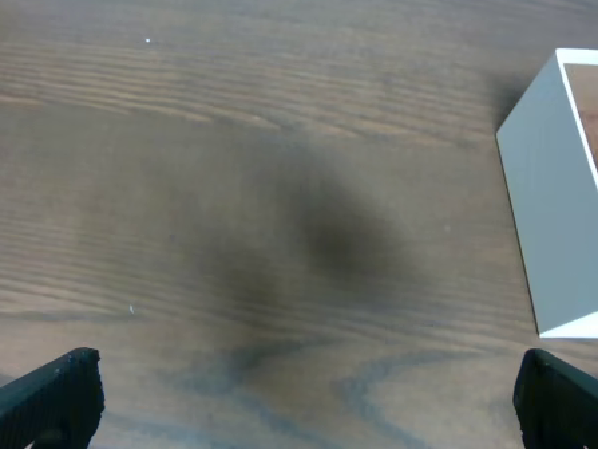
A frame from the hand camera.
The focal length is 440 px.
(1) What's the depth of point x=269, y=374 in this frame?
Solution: Its depth is about 0.303 m.
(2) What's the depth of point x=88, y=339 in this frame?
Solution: Its depth is about 0.308 m.
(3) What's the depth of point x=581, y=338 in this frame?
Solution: Its depth is about 0.322 m.
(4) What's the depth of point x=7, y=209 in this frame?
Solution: Its depth is about 0.348 m.
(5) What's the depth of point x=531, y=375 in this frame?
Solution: Its depth is about 0.094 m.
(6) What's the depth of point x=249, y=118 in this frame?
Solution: Its depth is about 0.397 m.
